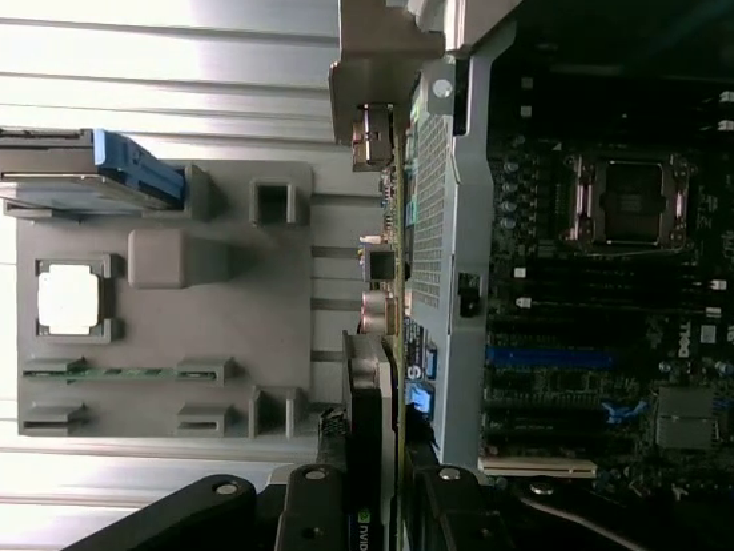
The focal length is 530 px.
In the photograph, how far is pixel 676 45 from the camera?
336 mm

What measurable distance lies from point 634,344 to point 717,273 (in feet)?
0.269

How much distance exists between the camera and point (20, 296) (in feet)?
1.240

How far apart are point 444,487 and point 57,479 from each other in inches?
15.70

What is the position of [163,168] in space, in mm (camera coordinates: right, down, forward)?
(-121, -64, 306)

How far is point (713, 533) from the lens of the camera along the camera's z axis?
0.359 m

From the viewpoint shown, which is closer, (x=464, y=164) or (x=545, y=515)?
(x=545, y=515)

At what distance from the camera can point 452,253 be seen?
235 mm

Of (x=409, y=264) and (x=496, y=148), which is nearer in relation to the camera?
(x=409, y=264)

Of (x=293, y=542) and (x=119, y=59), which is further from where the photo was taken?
(x=119, y=59)

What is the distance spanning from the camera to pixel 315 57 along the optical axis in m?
0.395

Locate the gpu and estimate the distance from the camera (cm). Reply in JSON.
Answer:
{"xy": [384, 393], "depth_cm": 13.7}

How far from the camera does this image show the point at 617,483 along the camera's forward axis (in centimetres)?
39.4

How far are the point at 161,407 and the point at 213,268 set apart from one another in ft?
0.430

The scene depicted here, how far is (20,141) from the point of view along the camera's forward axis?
235 mm

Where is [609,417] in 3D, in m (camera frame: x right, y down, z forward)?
(0.176, 0.103, 0.384)

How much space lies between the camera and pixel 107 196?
0.943 feet

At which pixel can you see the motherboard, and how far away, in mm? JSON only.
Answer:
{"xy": [617, 286], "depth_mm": 392}

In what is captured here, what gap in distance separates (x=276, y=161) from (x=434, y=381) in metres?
0.217
